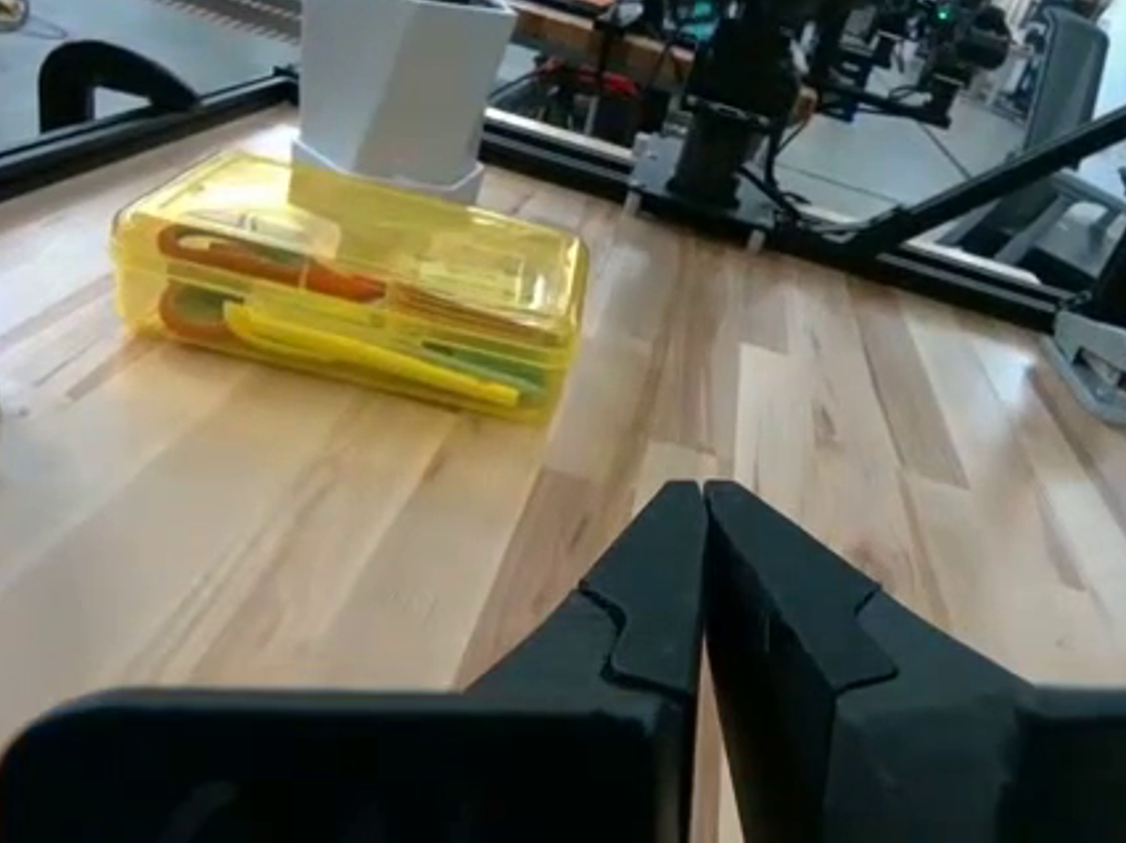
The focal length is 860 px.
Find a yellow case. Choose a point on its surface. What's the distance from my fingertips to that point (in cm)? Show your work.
Where the fingertips would meet: pixel (716, 524), depth ≈ 11.0 cm
Yellow case: pixel (323, 273), depth ≈ 37.2 cm
Ahead = object depth - fingertip depth = 37.2 - 11.0 = 26.2 cm
Right of the fingertips ≈ -14.6 cm
Down from the fingertips ≈ -6.3 cm
Distance = sqrt(ahead^2 + right^2 + down^2) = sqrt(26.2^2 + (-14.6)^2 + (-6.3)^2) = 30.6 cm
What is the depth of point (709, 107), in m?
0.689
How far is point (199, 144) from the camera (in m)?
0.591
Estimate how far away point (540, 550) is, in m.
0.330
